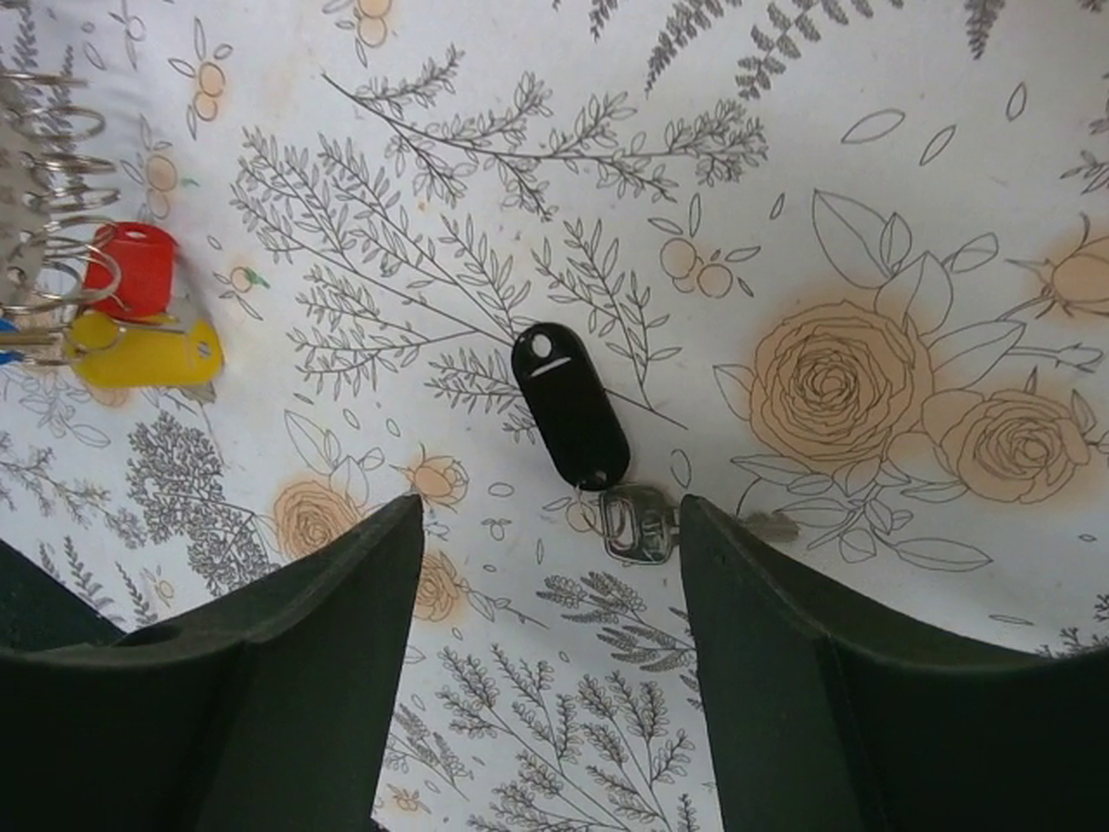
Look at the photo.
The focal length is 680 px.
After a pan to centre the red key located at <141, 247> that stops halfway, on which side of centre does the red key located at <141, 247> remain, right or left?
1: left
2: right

1

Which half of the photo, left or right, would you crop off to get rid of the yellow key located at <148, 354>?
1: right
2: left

2

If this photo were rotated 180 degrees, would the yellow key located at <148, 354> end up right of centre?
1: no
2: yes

2

